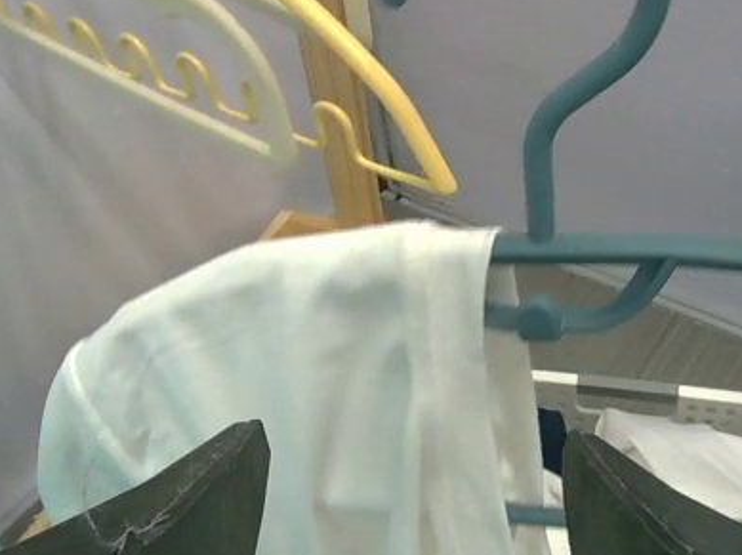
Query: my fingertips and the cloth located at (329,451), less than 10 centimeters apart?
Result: yep
